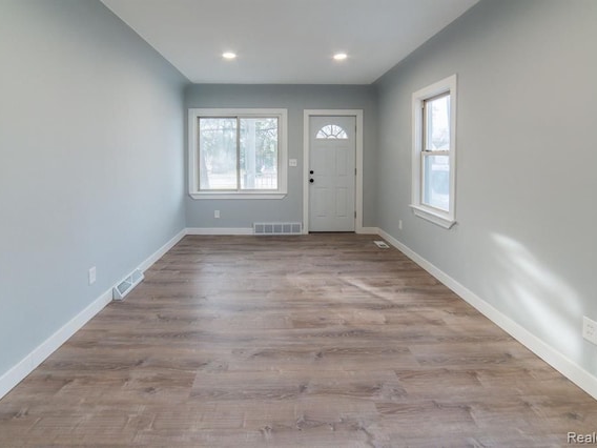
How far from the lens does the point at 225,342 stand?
113 inches

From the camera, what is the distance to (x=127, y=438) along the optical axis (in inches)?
72.9

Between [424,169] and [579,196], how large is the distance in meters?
2.71

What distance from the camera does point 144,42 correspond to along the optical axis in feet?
14.1

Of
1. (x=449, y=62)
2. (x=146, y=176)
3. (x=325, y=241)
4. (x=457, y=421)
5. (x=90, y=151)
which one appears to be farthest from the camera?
(x=325, y=241)

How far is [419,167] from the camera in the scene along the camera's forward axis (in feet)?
16.4

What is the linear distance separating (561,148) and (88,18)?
10.9ft

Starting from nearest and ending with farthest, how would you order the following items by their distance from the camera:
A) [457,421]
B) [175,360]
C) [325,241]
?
1. [457,421]
2. [175,360]
3. [325,241]

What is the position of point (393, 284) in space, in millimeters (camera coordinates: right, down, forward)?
(932, 592, 4209)

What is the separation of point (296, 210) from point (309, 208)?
217 mm

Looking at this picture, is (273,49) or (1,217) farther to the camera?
(273,49)

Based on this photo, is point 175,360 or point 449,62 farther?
point 449,62

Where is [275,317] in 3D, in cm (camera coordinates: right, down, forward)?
(-18, 72, 333)

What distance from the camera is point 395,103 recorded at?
229 inches

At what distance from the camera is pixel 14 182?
2287 mm

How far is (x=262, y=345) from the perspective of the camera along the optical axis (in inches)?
111

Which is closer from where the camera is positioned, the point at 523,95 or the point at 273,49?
the point at 523,95

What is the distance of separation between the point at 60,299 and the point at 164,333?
27.8 inches

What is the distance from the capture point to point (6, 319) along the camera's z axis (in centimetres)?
223

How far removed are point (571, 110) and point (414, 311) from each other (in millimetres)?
1810

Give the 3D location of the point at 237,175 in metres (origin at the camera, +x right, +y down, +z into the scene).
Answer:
(-1.01, -0.80, 7.04)

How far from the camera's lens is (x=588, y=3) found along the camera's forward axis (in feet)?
7.21

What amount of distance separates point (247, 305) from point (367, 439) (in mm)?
1896
